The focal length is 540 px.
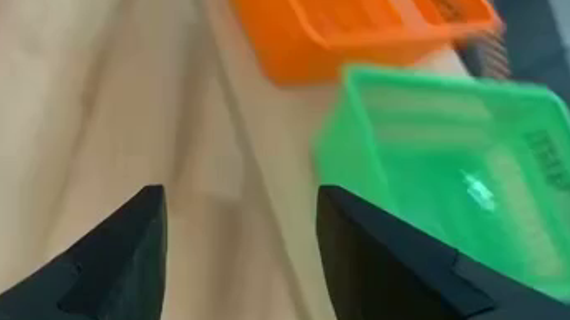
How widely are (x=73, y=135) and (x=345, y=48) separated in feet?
0.75

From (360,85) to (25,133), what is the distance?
0.833 feet

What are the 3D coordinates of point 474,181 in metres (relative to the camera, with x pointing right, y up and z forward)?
(0.117, -0.012, 0.360)

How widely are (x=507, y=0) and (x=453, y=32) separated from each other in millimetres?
2617

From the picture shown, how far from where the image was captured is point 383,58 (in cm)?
31.7

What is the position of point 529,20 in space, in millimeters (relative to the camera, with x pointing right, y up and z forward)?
(1135, 662, 2669)

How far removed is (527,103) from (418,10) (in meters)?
0.09

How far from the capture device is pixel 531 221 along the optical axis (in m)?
0.34

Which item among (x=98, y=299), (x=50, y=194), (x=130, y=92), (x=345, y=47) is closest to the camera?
(x=98, y=299)

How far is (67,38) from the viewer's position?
0.43 meters

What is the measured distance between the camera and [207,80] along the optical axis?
48.1 centimetres

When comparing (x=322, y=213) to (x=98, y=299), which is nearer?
(x=98, y=299)

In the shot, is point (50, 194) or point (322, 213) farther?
point (50, 194)

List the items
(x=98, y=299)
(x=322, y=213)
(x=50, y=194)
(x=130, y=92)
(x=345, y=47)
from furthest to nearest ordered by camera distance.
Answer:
(x=130, y=92) → (x=50, y=194) → (x=345, y=47) → (x=322, y=213) → (x=98, y=299)

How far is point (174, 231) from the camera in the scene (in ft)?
1.32

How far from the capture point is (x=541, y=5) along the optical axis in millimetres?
2793

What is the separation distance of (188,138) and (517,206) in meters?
0.24

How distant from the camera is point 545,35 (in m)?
2.67

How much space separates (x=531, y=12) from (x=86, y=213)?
109.90 inches

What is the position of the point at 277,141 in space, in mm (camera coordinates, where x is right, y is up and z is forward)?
(-5, 10, 292)

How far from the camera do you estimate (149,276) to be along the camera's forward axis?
0.08 meters

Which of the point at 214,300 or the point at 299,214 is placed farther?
the point at 214,300

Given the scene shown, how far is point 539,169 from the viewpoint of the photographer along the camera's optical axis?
0.34 meters
